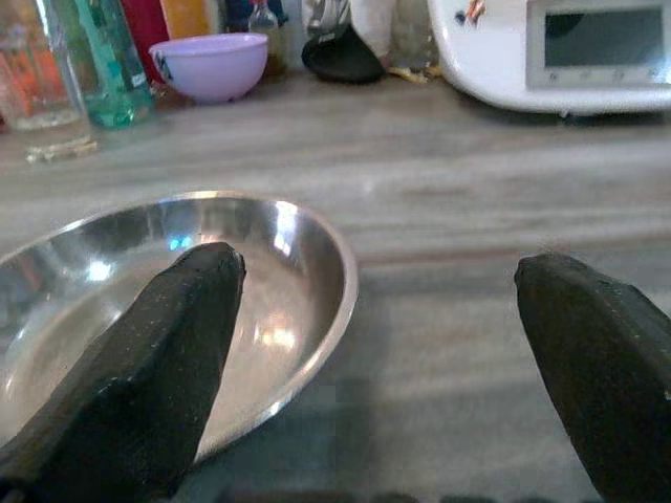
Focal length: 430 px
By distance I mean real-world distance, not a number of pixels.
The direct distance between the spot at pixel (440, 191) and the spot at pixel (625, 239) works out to 10 cm.
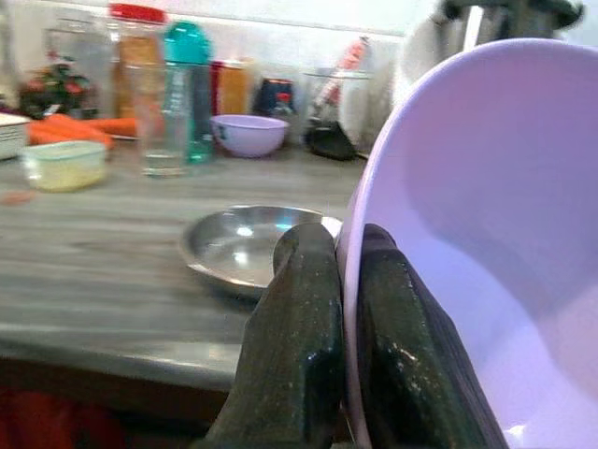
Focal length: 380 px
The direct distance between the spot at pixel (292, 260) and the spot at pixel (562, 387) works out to 12 cm.
